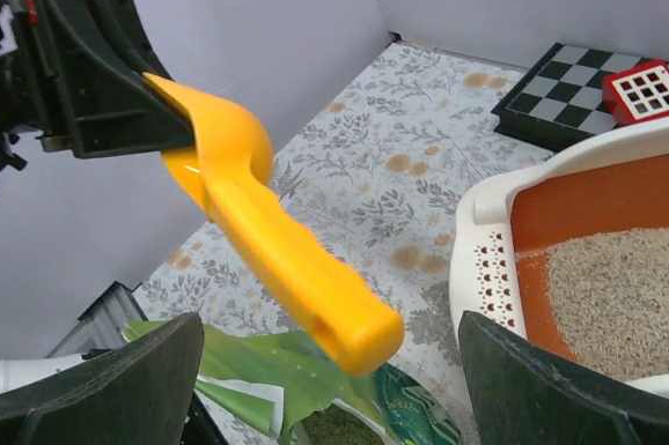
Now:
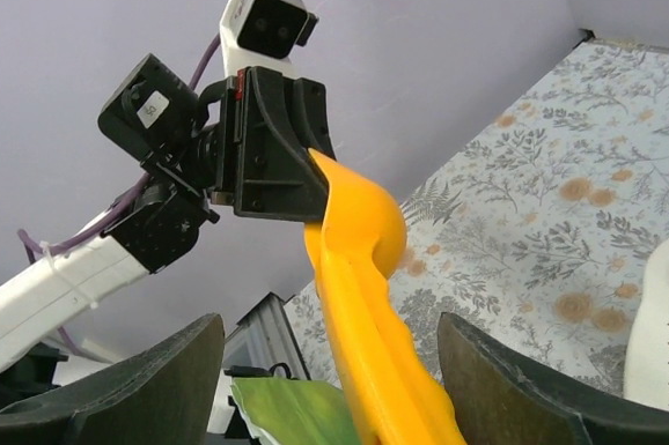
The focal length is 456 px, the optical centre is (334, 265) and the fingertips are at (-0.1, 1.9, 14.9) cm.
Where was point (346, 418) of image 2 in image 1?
[238, 348]
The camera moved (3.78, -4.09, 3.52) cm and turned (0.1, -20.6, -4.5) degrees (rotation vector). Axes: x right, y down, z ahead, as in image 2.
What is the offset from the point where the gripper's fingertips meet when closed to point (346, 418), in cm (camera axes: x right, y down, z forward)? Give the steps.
Match in image 1: (238, 348)
Lens distortion: small
Corrected for the turn = (238, 348) rotated by (-0.1, 20.6, 4.5) degrees = (397, 347)
Shift in y = 347 - 418 = -71 px
Pixels from centre = 347 - 265 = 82 px
Depth = (focal length * move down - pixels from centre * move ahead) / shift = (456 * (-4.09) - 82 * 3.52) / (-71) = (-1865.04 - 288.64) / (-71) = -2153.68 / (-71) = 30.3 cm
Right of the camera = (x - centre x) * depth / focal length = (346 - 334) * 30.3 / 456 = 0.8 cm
Down from the camera = (y - centre y) * depth / focal length = (418 - 265) * 30.3 / 456 = 10.2 cm
Offset = (right, down, depth) - fingertips = (0.8, 10.2, 30.3) - (-0.1, 1.9, 14.9) = (0.9, 8.3, 15.4) cm
Between the fingers? no
